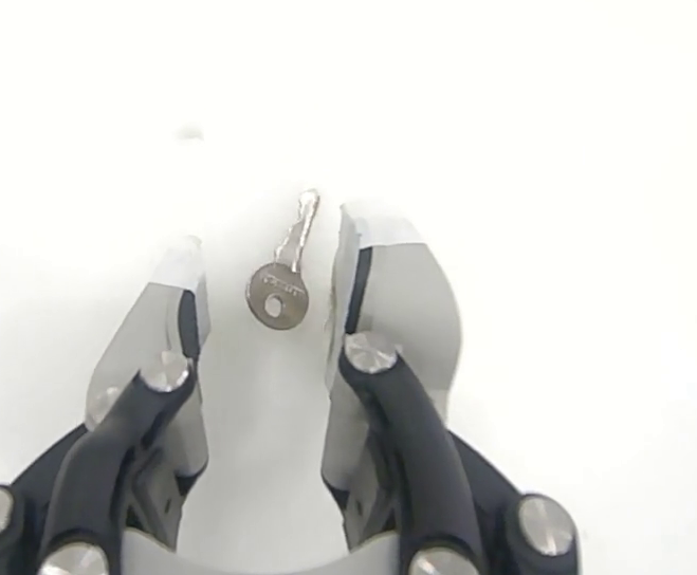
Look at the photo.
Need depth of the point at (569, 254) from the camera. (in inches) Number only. 17.4
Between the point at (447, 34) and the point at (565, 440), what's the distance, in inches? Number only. 13.4
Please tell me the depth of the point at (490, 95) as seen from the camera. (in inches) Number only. 17.1
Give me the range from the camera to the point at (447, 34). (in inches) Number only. 16.9
